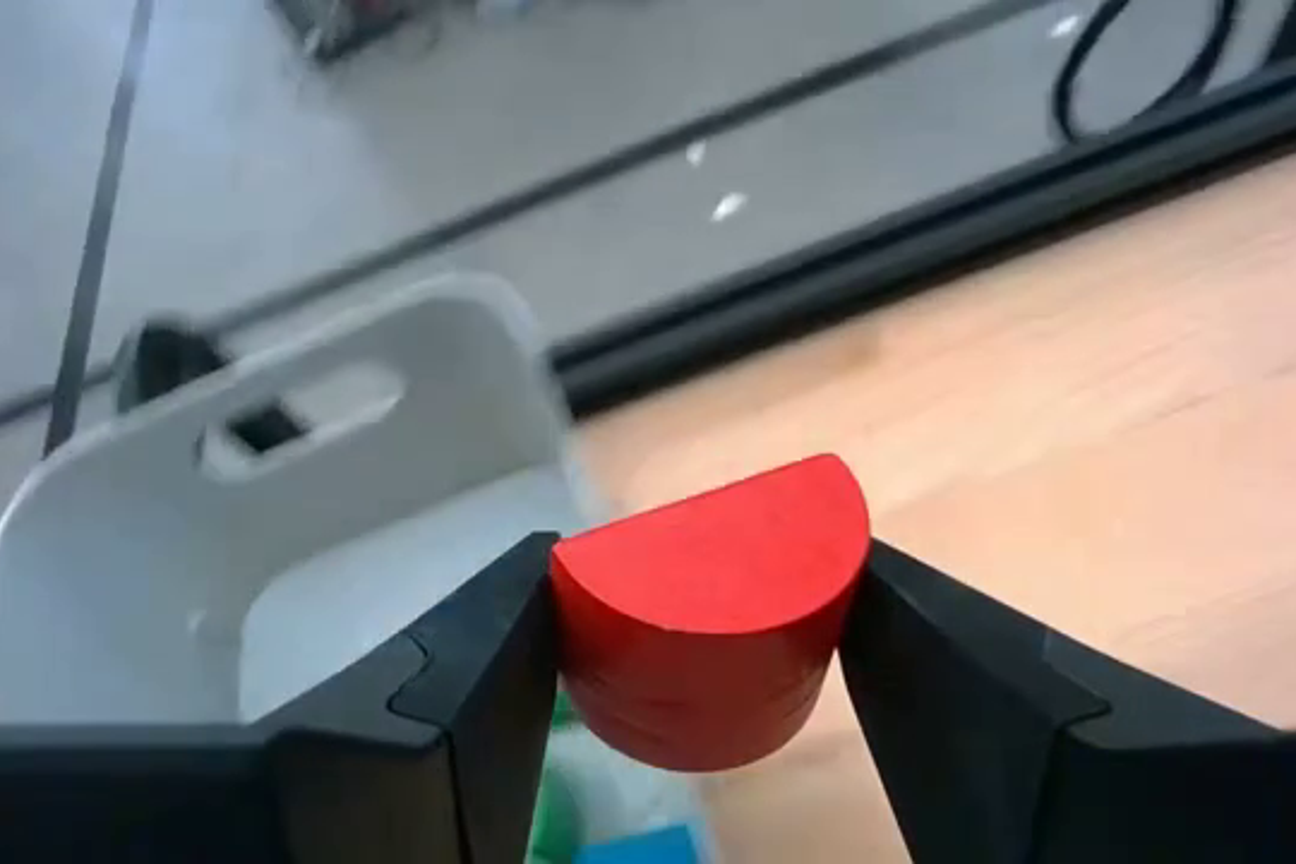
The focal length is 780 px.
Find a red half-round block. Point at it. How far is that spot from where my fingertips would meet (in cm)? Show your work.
Where the fingertips would meet: at (687, 575), depth ~ 11.0 cm
Red half-round block: at (711, 577), depth ~ 8.6 cm
Forward = object depth - fingertip depth = 8.6 - 11.0 = -2.4 cm
Right of the fingertips ~ 0.1 cm
Down from the fingertips ~ -0.4 cm
Total distance = sqrt(forward**2 + right**2 + down**2) = sqrt((-2.4)**2 + 0.1**2 + (-0.4)**2) = 2.4 cm
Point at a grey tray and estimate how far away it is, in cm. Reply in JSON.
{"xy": [178, 553], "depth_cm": 22.0}
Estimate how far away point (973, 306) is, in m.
0.241
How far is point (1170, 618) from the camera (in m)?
0.185
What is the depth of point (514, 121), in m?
1.777
